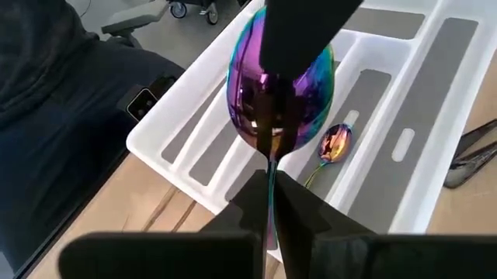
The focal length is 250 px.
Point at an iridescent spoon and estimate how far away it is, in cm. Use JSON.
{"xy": [337, 136], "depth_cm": 26.4}
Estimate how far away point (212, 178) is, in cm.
28.7
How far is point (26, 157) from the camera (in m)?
0.538
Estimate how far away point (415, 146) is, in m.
0.248
